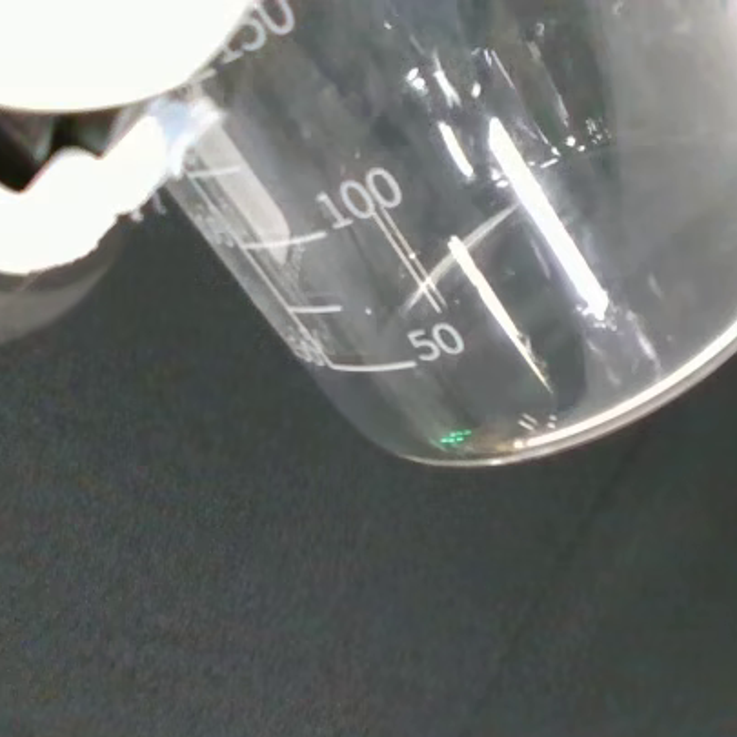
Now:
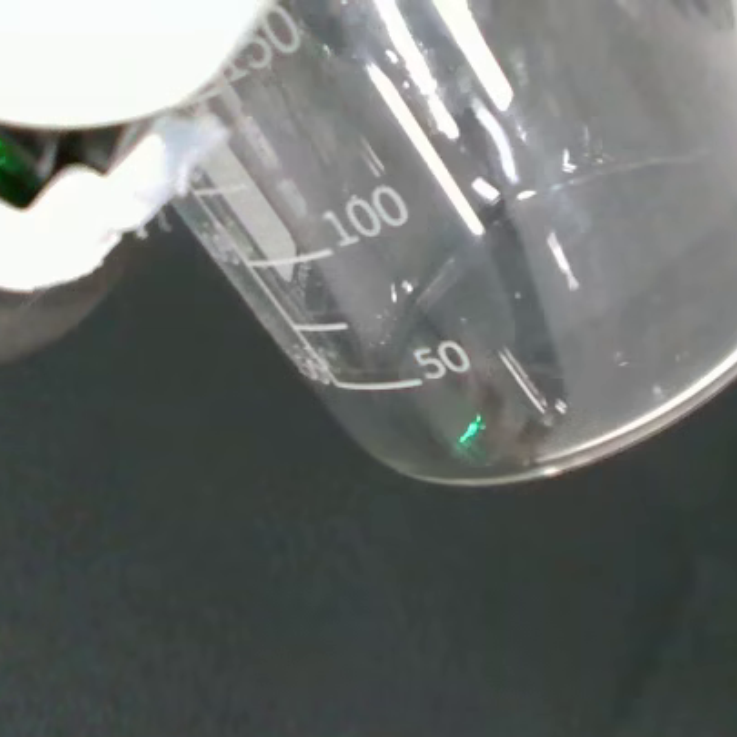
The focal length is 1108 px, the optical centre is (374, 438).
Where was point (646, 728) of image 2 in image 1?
[614, 530]
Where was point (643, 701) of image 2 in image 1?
[613, 506]
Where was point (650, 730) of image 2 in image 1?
[617, 531]
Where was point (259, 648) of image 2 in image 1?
[266, 477]
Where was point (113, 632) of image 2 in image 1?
[130, 468]
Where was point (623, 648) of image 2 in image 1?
[599, 461]
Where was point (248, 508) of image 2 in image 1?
[255, 346]
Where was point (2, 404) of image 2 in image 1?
hidden
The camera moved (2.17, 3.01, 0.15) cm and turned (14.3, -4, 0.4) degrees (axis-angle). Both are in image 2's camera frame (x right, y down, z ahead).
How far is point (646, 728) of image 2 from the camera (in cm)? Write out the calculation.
Match in image 1: (614, 530)
Lens distortion: small
With the camera's turn undone = (614, 530) rotated by (-14.3, 4, -0.4) degrees = (714, 823)
Shift in y = 823 - 728 = 95 px
Pixels from centre = 823 - 438 = 385 px
Depth = (focal length * move down - pixels from centre * move ahead) / shift = (1108 * 3.01 - 385 * 0.15) / 95 = (3335.08 - 57.75) / 95 = 3277.33 / 95 = 34.5 cm
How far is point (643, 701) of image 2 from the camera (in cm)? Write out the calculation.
Match in image 1: (613, 506)
Lens distortion: small
With the camera's turn undone = (613, 506) rotated by (-14.3, 4, -0.4) degrees = (711, 796)
Shift in y = 796 - 701 = 95 px
Pixels from centre = 796 - 438 = 358 px
Depth = (focal length * move down - pixels from centre * move ahead) / shift = (1108 * 3.01 - 358 * 0.15) / 95 = (3335.08 - 53.7) / 95 = 3281.38 / 95 = 34.5 cm
